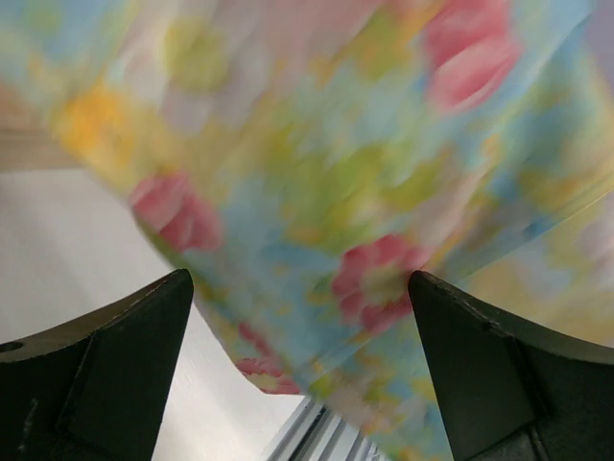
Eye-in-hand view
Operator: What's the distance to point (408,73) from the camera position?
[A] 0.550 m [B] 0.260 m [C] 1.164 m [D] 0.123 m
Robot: D
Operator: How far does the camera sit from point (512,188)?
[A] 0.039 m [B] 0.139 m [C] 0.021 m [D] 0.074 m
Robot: B
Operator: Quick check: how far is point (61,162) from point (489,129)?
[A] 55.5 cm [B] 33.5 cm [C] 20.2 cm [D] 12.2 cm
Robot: B
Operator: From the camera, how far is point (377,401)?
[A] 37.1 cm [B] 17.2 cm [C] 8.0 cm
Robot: B
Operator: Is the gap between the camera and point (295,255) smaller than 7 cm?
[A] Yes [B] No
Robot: B
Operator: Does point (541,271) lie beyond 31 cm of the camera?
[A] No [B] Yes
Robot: A
